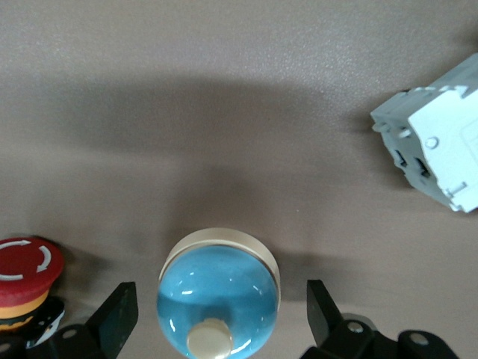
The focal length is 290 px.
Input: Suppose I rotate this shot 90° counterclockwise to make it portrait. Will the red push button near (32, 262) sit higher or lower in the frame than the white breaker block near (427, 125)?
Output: lower
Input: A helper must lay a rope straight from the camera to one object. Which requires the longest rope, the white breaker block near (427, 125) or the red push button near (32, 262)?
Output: the red push button
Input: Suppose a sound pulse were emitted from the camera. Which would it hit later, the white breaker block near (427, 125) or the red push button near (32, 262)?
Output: the red push button
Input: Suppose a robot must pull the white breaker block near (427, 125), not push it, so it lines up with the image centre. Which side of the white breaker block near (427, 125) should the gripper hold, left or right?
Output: left
